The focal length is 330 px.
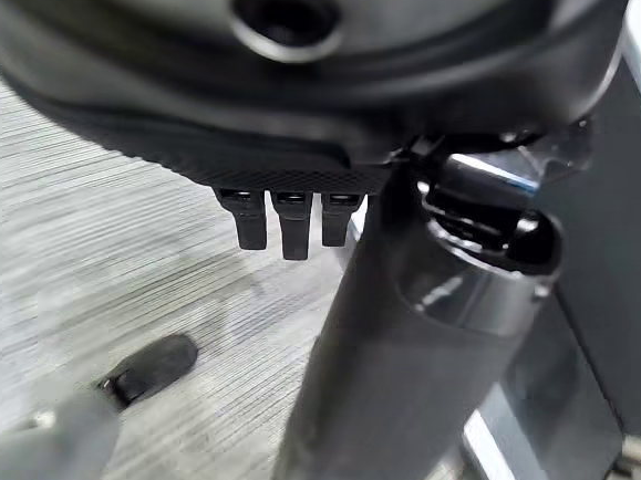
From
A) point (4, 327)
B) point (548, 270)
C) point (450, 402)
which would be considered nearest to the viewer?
point (548, 270)

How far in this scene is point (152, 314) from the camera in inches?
22.49

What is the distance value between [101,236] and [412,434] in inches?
24.15

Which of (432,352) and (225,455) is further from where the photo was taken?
(225,455)

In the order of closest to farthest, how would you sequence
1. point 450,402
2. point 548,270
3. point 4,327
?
point 548,270, point 450,402, point 4,327

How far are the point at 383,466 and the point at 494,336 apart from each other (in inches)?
2.48

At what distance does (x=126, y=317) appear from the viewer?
22.03 inches

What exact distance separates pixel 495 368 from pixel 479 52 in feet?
0.257

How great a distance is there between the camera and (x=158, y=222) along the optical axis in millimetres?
601

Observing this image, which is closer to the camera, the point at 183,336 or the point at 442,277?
the point at 442,277

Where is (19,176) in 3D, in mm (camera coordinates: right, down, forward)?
(-473, -99, 555)

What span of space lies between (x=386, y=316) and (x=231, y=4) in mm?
70

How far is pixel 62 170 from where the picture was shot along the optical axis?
0.574 meters

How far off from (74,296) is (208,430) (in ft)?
1.001

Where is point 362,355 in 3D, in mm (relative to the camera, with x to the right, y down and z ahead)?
(12, 33, 94)

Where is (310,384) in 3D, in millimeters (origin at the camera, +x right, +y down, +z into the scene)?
(-3, 51, 117)

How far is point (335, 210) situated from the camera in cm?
14.7

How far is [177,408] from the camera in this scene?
0.556 meters

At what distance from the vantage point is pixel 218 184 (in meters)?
0.089

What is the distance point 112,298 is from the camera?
559mm

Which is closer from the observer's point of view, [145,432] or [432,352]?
[432,352]

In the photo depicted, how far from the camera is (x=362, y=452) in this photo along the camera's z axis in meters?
0.107

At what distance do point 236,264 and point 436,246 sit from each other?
586mm
